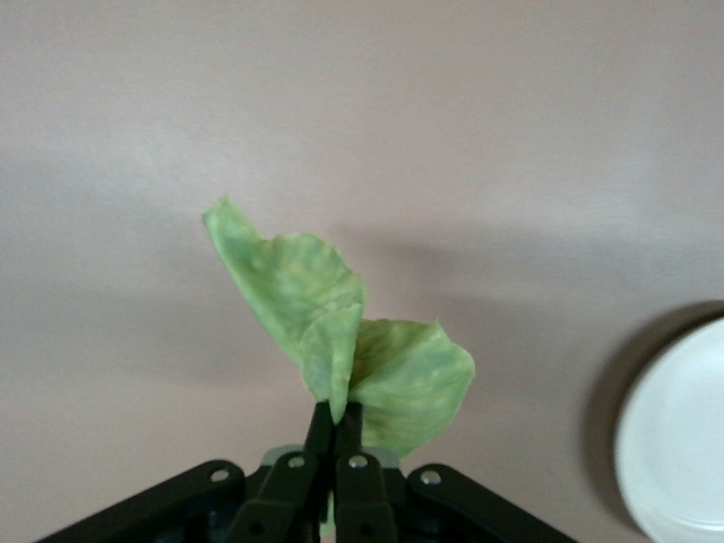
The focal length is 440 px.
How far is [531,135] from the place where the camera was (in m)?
0.296

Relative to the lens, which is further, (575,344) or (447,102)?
(575,344)

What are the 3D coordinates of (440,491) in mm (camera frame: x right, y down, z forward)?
(18, 51, 104)

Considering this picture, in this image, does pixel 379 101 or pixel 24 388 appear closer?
pixel 379 101

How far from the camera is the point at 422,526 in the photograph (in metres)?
0.108

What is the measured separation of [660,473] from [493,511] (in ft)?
1.021

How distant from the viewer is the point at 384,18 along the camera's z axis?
28.3cm

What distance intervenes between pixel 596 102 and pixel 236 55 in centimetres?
24.2

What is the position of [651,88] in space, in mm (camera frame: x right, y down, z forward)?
(193, -127, 294)

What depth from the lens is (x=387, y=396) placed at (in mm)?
160

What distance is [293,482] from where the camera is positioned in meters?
0.108

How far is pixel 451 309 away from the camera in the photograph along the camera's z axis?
31.3 centimetres

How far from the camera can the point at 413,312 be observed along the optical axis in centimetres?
31.3

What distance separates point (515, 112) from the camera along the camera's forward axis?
0.964 ft

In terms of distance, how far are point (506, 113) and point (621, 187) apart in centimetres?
9.7

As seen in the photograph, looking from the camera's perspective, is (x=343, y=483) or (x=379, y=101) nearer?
(x=343, y=483)

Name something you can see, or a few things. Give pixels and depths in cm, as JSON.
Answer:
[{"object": "leaf", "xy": [339, 339], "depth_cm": 14.9}]

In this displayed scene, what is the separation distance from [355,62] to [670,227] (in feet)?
0.811
